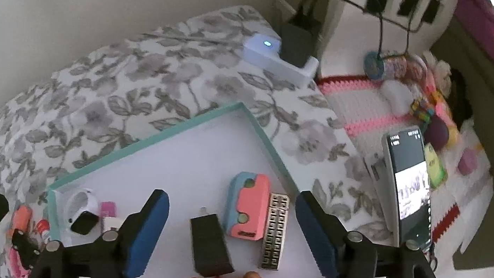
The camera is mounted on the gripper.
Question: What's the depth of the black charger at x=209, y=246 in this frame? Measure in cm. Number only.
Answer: 16.3

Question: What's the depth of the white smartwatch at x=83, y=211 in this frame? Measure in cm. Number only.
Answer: 19.1

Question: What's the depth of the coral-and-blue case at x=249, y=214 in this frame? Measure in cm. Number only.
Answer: 19.9

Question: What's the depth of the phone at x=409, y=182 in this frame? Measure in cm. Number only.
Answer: 17.8

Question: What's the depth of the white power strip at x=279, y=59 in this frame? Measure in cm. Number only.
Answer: 29.6

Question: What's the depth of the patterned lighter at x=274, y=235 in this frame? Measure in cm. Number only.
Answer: 19.2

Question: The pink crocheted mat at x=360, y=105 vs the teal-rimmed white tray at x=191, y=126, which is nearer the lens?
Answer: teal-rimmed white tray

